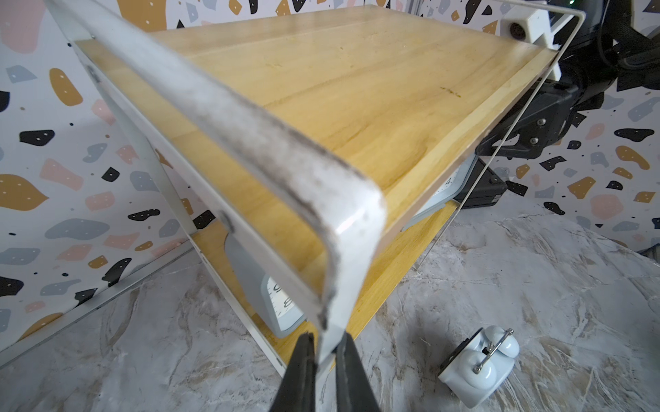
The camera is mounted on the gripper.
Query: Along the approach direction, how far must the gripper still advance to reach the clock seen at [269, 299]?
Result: About 53 mm, forward only.
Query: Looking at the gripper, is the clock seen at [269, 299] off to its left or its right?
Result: Easy: left.
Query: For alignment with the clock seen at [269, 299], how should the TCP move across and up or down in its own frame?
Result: Go 38 mm to the left and 31 mm down.
